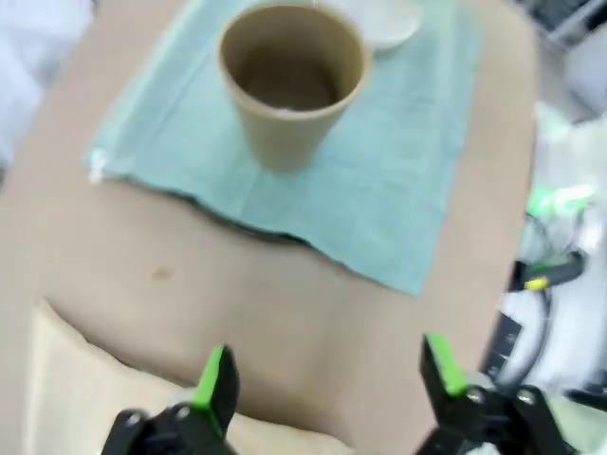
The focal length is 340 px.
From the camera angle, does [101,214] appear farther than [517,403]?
Yes

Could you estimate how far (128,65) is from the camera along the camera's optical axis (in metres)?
0.33

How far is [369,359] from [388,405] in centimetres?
5.9

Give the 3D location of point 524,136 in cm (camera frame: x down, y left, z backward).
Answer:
(-12.9, -29.5, -38.0)

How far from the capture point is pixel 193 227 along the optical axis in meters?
0.32

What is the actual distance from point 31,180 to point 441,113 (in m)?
0.47

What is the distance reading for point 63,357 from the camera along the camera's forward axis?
0.27 meters

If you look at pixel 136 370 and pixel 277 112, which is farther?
pixel 136 370

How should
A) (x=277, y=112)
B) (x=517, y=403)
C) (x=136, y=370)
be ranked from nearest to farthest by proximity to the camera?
(x=517, y=403)
(x=277, y=112)
(x=136, y=370)

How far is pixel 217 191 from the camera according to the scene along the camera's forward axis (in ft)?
1.04

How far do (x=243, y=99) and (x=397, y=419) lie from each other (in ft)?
1.12

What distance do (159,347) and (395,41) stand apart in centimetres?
41.5

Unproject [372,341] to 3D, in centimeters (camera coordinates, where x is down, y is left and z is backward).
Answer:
(10.9, -7.0, -33.2)

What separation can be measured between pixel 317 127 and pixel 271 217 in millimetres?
135

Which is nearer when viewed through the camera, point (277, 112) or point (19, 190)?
point (277, 112)

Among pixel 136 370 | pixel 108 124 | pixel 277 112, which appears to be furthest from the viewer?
pixel 108 124

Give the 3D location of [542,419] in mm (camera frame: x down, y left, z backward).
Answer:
(52, -67, -69)

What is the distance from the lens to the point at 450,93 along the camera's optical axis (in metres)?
0.37

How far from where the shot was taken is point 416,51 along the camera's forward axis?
0.36 meters

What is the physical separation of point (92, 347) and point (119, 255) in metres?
0.10

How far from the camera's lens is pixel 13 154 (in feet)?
0.98

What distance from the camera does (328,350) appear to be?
0.33m

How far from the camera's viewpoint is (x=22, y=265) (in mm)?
293
